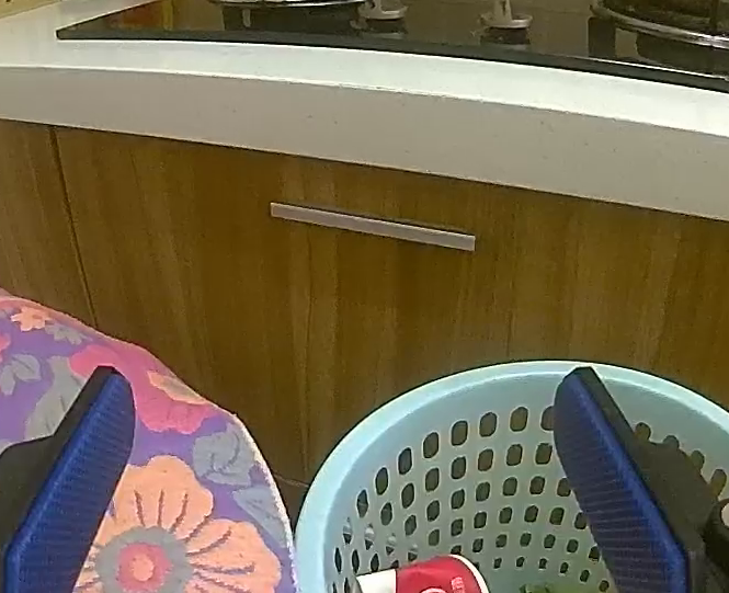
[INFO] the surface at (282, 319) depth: 52.9cm
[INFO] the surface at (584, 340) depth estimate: 43.4cm
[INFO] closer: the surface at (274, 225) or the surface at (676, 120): the surface at (676, 120)
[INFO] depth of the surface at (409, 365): 50.3cm
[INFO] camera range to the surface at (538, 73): 40.7cm
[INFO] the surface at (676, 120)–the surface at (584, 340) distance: 16.2cm
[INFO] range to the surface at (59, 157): 53.7cm
